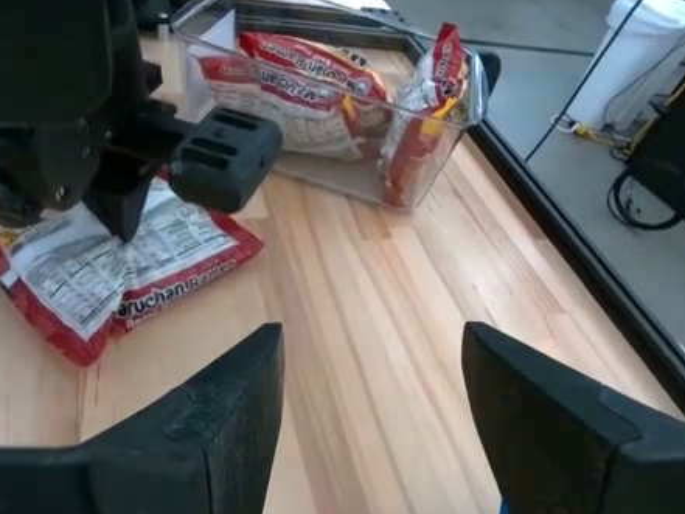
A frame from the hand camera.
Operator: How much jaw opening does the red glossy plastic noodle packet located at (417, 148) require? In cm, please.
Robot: approximately 4.5 cm
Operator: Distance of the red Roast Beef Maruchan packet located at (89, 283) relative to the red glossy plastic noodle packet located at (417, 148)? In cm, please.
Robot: approximately 24.6 cm
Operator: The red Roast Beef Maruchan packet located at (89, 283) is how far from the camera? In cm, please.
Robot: approximately 27.8 cm
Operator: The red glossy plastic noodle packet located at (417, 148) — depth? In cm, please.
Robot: approximately 38.6 cm
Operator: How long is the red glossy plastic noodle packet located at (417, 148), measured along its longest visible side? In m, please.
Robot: approximately 0.144 m
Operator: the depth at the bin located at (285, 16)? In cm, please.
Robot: approximately 59.8 cm
